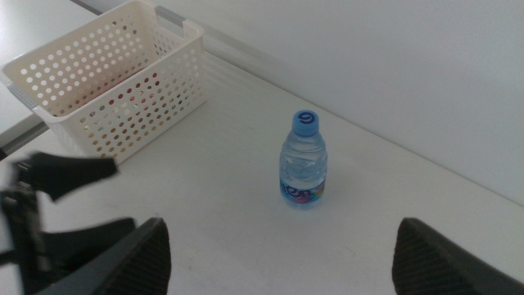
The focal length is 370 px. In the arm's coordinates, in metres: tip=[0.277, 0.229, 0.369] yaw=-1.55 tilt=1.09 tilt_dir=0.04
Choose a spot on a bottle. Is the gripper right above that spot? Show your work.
Bottle: pixel (304, 154)
Going straight down, the gripper lands: below the image
Offset right in the image ≈ 0.038 m
Offset up in the image ≈ 0.244 m
Image right, in the arm's axes = (cos(yaw), sin(yaw)) = (cos(-1.55), sin(-1.55)) = (0.021, -1.000)
Image up, in the arm's axes = (-sin(yaw), cos(yaw)) = (1.000, 0.021)
Move = offset right × image right + offset up × image up = 0.038 × (0.021, -1.000) + 0.244 × (1.000, 0.021) = (0.245, -0.033) m
Target = tip + move = (0.277, 0.229) + (0.245, -0.033) = (0.522, 0.196) m
Distance to move = √(0.245² + (-0.033)²) = 0.247 m
Lined up (within 0.02 m)? 0.247 ≥ 0.02, so no
